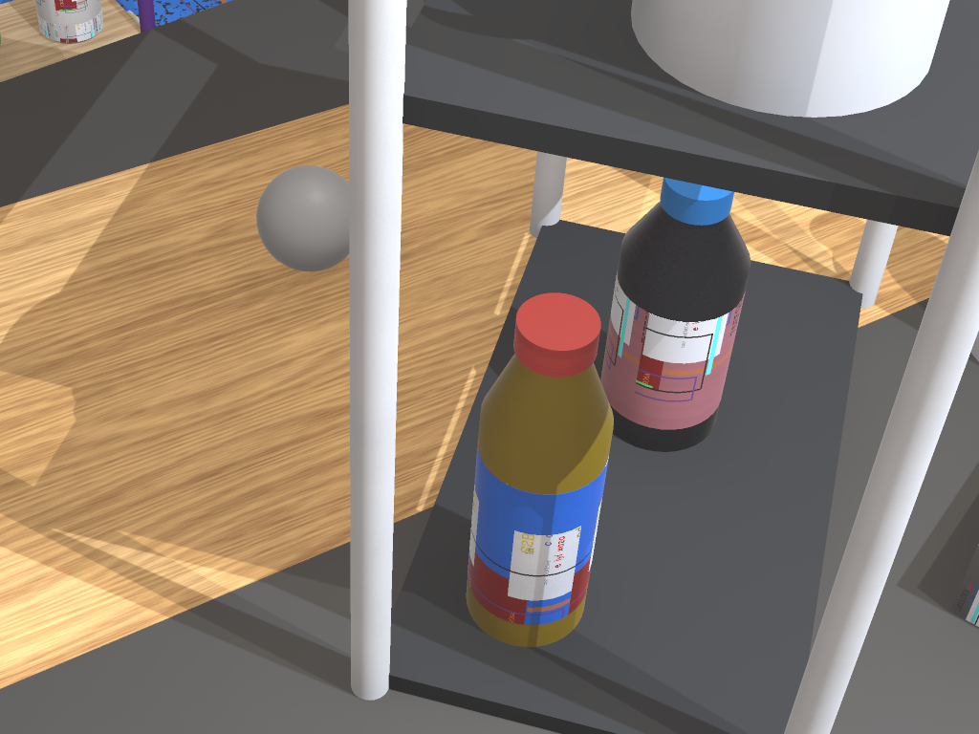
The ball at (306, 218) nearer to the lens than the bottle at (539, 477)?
no
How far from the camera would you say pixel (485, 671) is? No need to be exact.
65 centimeters
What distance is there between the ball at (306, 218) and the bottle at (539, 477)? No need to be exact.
26 centimeters
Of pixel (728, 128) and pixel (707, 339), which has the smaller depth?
pixel (728, 128)
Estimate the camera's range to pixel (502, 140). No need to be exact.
45 centimeters
